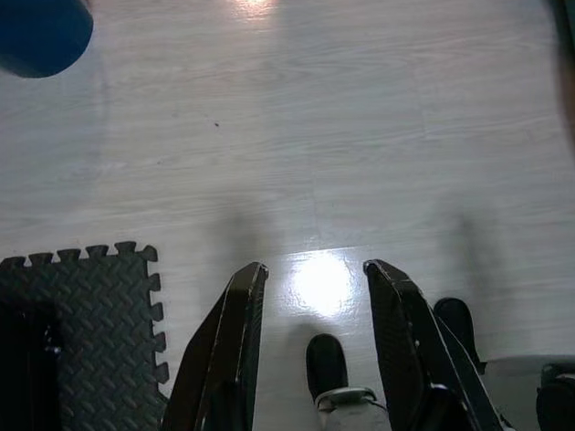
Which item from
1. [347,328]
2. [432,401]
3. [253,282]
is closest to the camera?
[432,401]

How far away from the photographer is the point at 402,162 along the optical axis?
677mm

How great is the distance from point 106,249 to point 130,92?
0.30 meters

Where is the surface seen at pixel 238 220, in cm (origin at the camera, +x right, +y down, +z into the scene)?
(-8.6, 0.9, 67.4)

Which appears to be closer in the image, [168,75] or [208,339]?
[208,339]

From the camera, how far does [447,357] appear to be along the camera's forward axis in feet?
0.23

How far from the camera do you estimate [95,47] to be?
29.09 inches

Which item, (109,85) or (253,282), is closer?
(253,282)

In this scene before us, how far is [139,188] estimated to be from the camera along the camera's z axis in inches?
27.15

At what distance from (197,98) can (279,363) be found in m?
0.50

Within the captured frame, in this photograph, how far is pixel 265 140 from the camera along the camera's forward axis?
69.0 centimetres

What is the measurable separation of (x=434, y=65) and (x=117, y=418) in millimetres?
847

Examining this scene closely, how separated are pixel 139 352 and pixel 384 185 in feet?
1.69

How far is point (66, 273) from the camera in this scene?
0.66 metres

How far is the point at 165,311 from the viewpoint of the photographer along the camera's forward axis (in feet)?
2.16

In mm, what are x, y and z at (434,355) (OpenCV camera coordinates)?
(28, 27, 71)

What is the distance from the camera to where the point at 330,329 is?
0.65m

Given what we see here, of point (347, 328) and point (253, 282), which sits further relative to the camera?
point (347, 328)

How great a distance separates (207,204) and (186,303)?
0.18 meters

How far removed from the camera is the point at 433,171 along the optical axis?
2.213 ft

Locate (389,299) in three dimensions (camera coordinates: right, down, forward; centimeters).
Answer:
(2.5, 2.1, 9.2)

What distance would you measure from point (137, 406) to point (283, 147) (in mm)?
510

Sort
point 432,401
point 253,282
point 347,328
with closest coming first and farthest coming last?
1. point 432,401
2. point 253,282
3. point 347,328
